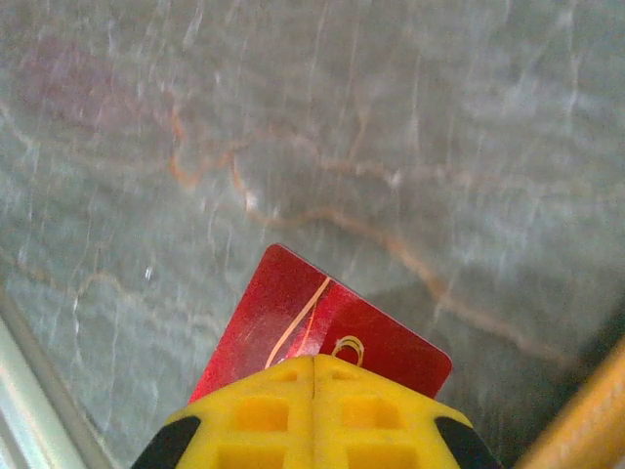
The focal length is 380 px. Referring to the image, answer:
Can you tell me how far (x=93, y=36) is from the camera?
137 mm

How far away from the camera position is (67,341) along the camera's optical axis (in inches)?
5.24

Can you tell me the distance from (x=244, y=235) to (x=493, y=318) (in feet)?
0.215

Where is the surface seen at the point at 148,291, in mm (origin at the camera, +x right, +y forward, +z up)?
(-53, 119, -19)

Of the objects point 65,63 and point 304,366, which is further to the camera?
point 65,63

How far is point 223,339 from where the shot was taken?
0.342 ft

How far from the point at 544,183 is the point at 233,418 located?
0.250ft

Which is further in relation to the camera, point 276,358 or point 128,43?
point 128,43

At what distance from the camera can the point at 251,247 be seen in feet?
0.346

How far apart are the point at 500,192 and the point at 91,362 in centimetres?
13.5

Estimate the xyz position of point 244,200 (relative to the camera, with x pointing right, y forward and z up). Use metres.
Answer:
(-0.020, 0.107, 0.009)

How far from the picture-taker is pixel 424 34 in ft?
0.295

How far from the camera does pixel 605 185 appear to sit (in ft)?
0.244

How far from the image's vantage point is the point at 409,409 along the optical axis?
0.066 meters

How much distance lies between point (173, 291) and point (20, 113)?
106 mm

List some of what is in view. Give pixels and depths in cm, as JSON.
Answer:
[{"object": "red credit card", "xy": [322, 317], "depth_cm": 9.3}, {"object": "worktop", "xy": [391, 117], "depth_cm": 9.2}]

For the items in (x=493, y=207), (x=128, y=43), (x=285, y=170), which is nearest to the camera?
(x=493, y=207)

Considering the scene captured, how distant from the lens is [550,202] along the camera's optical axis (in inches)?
3.06
